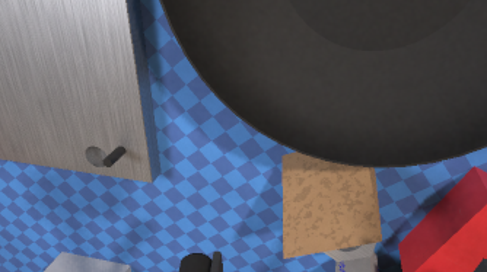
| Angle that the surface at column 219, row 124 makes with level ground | 0 deg |
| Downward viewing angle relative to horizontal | 59 deg |
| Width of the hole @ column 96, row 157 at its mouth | 1.6 centimeters |
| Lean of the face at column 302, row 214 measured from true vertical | 24 deg |
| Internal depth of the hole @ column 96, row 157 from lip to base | 0.9 centimeters |
